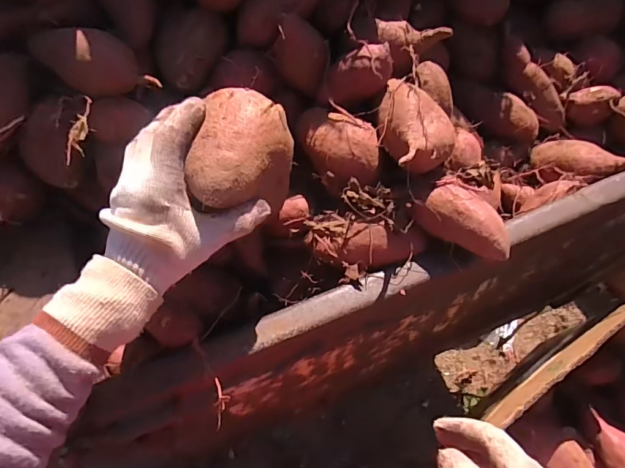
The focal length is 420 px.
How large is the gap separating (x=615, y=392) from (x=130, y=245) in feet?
2.068

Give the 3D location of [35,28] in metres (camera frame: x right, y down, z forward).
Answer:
(-0.270, -0.200, 0.405)

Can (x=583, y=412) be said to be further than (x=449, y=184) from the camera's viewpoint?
Yes

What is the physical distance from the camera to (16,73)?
1.330ft

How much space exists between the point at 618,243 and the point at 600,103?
8.04 inches

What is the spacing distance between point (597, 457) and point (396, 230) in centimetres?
43.0

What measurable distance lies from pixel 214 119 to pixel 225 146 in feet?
0.096

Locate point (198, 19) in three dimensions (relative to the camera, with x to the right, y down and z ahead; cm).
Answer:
(-12.0, -22.6, 43.8)

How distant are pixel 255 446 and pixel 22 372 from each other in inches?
41.16

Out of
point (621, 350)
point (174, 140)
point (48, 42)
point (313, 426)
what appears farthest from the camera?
point (313, 426)

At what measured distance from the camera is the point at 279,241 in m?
0.457

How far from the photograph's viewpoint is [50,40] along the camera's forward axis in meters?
0.379

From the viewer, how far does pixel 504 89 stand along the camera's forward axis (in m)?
0.575

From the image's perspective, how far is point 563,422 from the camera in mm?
577

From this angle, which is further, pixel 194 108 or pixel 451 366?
pixel 451 366

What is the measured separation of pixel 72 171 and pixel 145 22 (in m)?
0.167

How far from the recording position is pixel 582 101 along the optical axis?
1.872 feet

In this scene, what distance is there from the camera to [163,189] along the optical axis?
304mm

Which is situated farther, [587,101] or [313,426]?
[313,426]

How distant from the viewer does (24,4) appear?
39.4 centimetres

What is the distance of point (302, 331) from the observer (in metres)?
0.387

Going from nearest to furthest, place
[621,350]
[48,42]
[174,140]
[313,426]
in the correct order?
[174,140] < [48,42] < [621,350] < [313,426]

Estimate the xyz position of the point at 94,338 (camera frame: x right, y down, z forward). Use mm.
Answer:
(-150, 72, 287)
